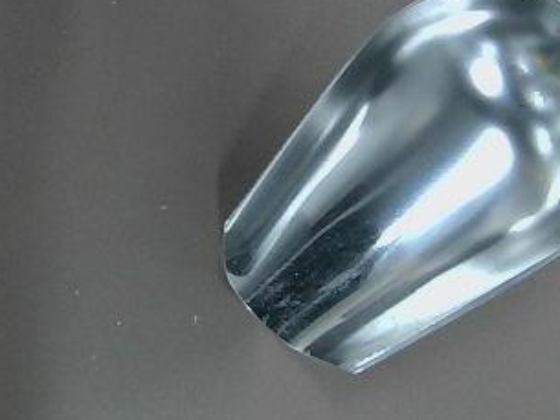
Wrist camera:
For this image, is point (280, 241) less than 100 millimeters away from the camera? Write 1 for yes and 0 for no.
0
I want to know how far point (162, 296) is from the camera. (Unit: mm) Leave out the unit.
310
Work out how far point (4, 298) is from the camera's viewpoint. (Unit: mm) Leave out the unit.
300
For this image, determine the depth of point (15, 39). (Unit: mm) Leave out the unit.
299
